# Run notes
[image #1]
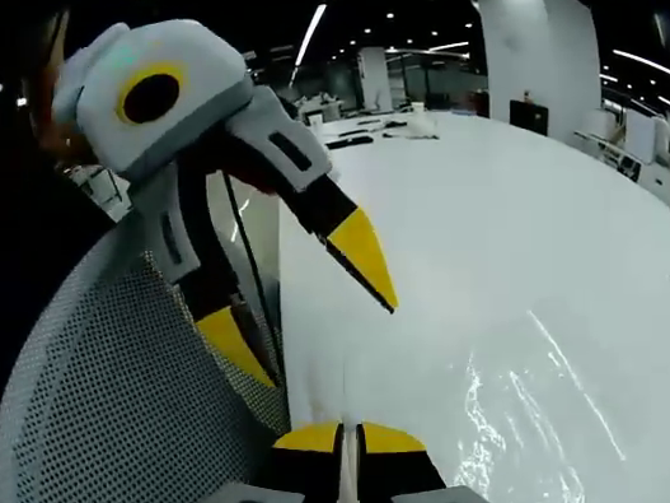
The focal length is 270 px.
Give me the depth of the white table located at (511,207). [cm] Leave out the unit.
36.0

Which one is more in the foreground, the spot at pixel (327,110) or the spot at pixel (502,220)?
spot at pixel (502,220)

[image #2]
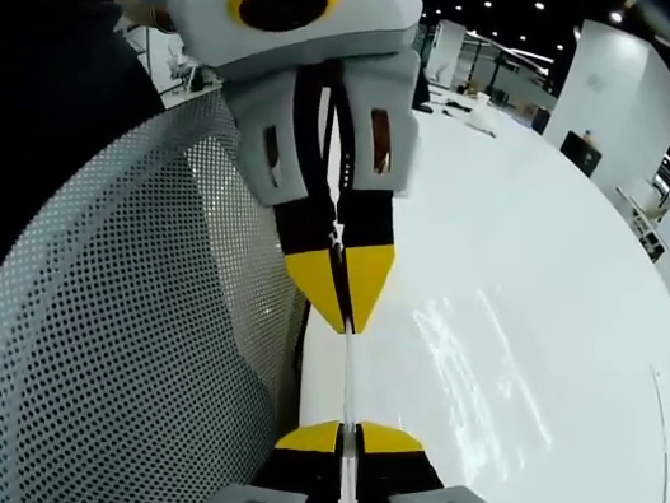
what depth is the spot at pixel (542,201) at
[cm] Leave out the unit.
43.8

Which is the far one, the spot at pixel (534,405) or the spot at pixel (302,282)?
spot at pixel (534,405)

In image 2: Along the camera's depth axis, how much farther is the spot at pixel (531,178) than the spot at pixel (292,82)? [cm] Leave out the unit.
42.3

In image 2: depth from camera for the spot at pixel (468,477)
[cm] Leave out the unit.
12.1

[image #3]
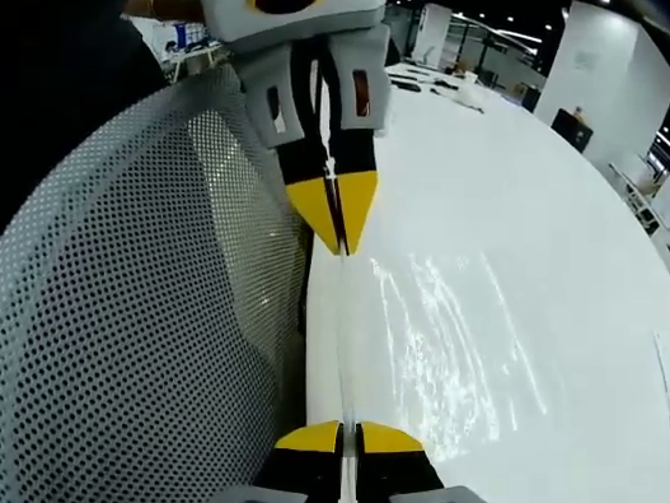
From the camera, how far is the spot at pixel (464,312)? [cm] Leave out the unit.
20.4

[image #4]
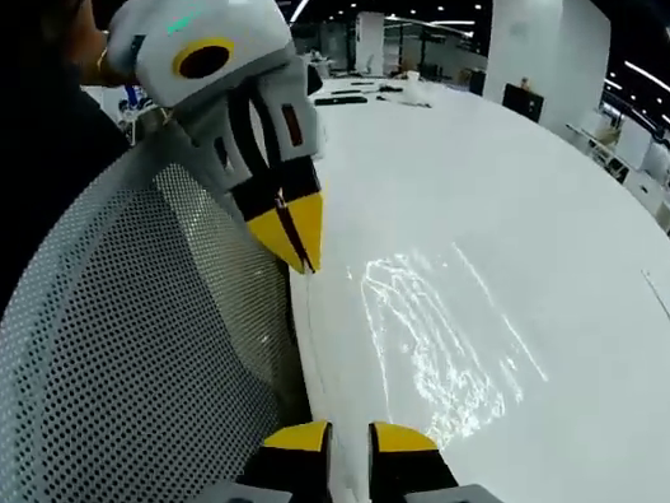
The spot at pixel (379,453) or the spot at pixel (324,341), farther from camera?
spot at pixel (324,341)

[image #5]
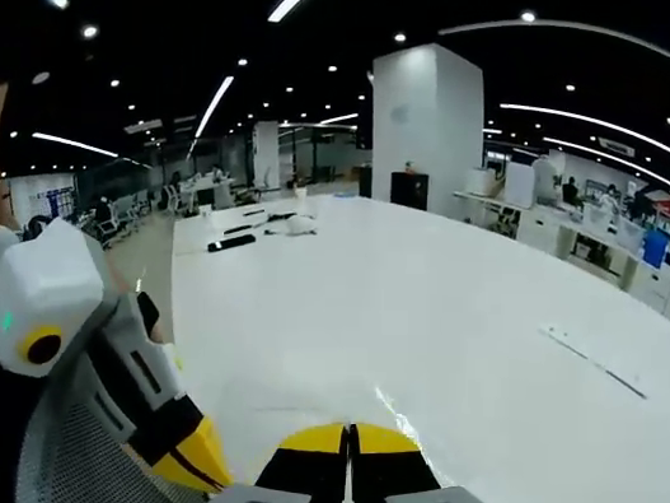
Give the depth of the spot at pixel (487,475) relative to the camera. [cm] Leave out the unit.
16.8

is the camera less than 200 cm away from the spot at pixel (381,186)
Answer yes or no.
No

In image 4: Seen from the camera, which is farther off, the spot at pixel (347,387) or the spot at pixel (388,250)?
spot at pixel (388,250)

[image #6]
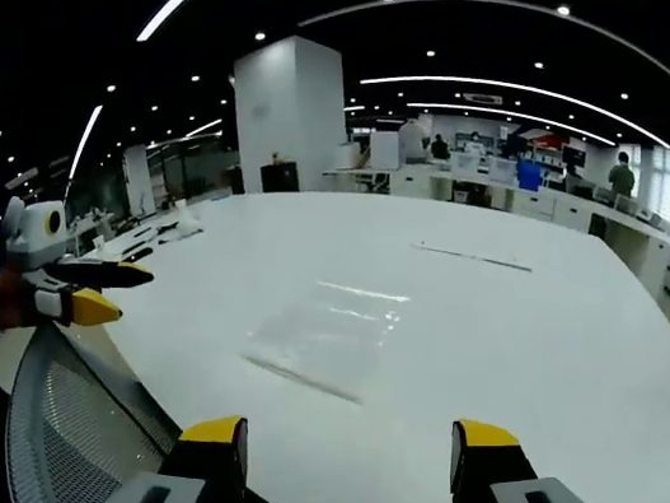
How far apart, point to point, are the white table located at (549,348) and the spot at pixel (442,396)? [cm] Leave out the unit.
19.4

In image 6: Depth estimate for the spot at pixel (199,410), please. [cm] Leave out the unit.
22.8

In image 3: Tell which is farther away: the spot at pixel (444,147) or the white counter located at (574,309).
spot at pixel (444,147)

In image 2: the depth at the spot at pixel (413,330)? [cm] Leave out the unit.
20.6

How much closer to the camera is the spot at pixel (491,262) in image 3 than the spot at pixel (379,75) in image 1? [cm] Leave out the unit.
461.9

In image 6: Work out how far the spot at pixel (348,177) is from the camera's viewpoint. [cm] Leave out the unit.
328.3

